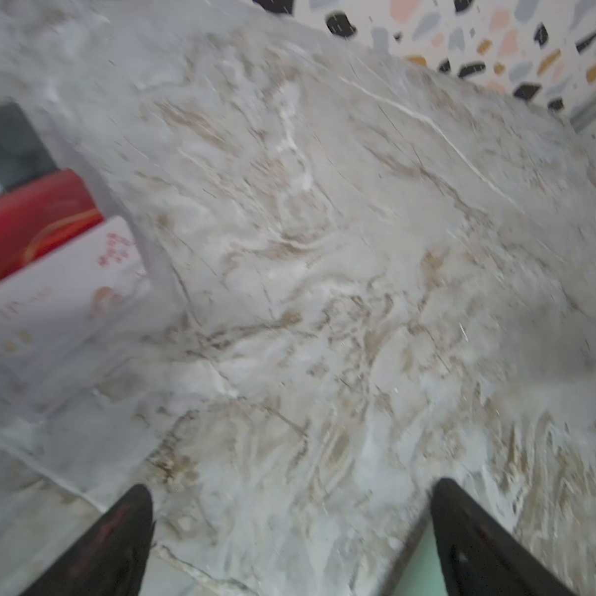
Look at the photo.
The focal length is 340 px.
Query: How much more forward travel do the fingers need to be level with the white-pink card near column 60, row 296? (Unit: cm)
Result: 10.0
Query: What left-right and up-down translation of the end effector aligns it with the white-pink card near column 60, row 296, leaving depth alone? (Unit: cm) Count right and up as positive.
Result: [-11.8, 1.7]
